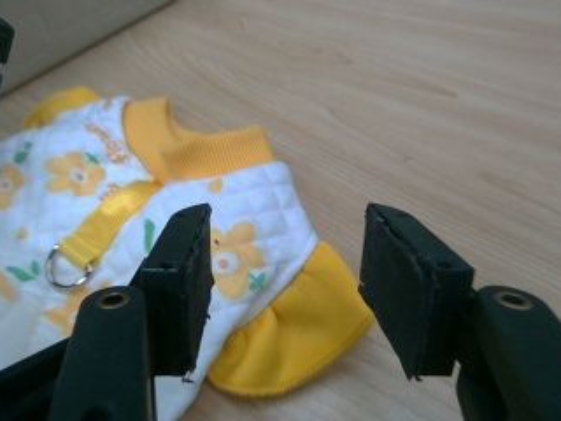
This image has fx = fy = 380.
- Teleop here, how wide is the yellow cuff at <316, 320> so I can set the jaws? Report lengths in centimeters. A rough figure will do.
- 3 cm.
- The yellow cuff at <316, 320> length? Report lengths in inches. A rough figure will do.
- 2 in.
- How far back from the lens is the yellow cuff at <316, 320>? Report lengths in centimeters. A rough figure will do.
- 14 cm.
